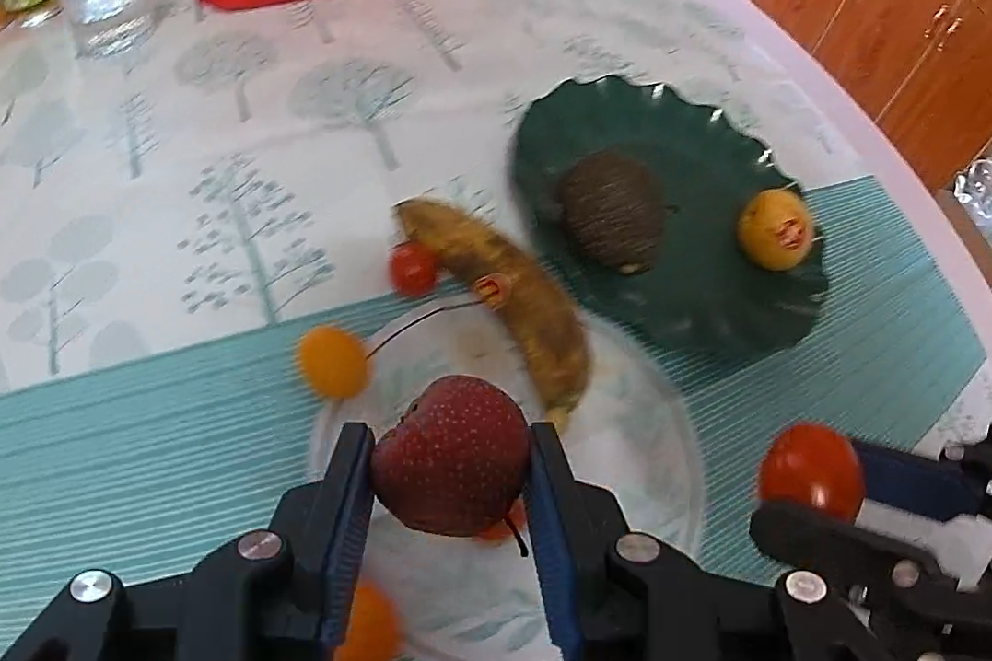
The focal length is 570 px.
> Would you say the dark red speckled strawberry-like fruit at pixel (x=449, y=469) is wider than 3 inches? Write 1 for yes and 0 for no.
0
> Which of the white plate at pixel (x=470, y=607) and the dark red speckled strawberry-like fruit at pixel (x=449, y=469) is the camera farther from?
white plate
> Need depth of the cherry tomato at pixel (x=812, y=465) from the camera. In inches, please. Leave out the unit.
4.7
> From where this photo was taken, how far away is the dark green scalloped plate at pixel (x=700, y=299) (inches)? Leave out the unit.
12.8
